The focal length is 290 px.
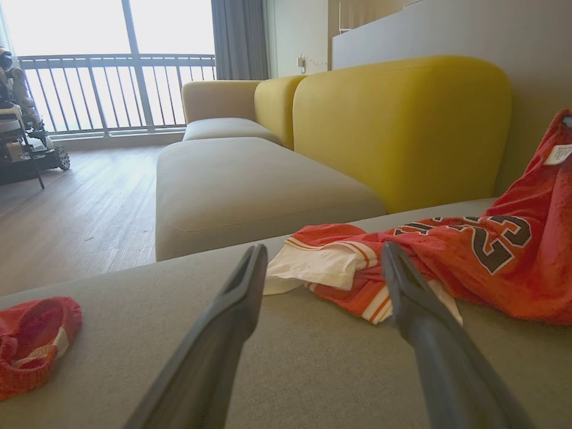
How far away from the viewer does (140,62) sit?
10.086 ft

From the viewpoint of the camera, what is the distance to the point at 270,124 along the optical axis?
199.2 cm

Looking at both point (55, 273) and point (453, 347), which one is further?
point (55, 273)

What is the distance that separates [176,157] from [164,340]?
97.0cm

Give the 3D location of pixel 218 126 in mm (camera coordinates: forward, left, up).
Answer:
(1877, 421, 556)

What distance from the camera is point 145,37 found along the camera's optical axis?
9.850 feet

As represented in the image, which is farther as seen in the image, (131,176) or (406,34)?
(131,176)

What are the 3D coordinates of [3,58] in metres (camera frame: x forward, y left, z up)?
(2.319, 2.186, 1.206)

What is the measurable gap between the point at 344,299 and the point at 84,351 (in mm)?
253

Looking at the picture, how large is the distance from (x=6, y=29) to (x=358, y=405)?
406.4 cm

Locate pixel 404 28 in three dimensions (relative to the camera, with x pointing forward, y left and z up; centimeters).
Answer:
(102.2, -44.1, 70.5)

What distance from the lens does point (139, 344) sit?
0.958 ft

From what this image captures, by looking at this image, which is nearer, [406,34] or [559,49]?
[559,49]

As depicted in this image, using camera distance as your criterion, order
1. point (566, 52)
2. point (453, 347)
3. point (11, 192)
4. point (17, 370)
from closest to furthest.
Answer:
point (453, 347), point (17, 370), point (566, 52), point (11, 192)

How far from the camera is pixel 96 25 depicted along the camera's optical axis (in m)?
2.878

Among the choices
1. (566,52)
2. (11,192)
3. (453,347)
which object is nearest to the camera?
(453,347)

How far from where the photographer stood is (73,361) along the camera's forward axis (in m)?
0.280

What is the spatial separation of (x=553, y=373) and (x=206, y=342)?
0.990 ft

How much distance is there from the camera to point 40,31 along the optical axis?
2803 millimetres

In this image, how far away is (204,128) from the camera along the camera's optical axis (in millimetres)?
1860

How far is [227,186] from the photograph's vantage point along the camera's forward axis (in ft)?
2.579

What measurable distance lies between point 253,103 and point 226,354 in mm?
2572

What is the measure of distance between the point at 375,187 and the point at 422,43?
1.892 ft
